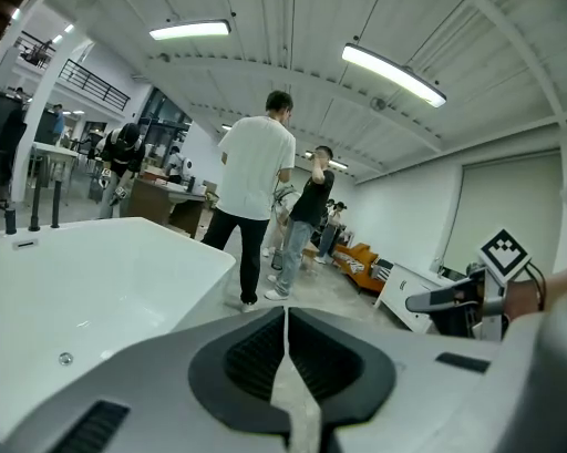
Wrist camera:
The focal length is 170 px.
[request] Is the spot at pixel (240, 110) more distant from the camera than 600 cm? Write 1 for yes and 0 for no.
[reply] 0
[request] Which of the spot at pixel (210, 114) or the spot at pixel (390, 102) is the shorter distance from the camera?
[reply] the spot at pixel (390, 102)
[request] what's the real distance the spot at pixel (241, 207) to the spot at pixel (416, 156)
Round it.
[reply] ~354 cm
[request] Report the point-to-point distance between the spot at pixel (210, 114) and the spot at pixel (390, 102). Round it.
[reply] ~426 cm
